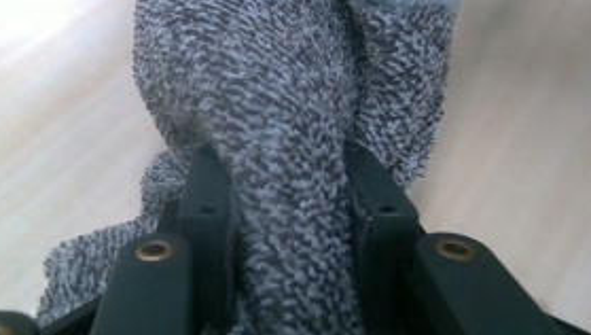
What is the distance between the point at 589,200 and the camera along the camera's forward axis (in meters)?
0.179

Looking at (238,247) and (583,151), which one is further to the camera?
(583,151)

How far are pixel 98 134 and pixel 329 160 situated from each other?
114 millimetres

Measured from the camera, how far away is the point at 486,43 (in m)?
0.204

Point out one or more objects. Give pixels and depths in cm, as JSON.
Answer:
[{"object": "grey cloth", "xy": [284, 94], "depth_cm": 7.8}]

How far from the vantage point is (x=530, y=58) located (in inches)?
8.02

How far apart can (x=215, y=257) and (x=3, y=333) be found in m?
0.029

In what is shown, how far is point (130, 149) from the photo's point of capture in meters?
0.160

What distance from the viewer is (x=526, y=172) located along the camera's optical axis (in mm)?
180

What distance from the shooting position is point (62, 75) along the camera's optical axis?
0.168m

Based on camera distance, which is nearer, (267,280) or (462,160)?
(267,280)

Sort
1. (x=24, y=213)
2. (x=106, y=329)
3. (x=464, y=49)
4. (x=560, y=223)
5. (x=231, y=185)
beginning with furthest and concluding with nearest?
(x=464, y=49) > (x=560, y=223) > (x=24, y=213) > (x=231, y=185) > (x=106, y=329)

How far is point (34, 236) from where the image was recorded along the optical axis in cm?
14.2

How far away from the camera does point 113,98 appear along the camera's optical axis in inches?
6.59

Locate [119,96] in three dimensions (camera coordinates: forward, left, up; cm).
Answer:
(16.8, 6.8, 2.7)

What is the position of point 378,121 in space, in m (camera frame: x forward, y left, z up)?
(0.096, -0.016, 0.009)

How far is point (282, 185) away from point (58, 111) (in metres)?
0.127

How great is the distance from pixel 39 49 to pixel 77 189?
6.5 centimetres
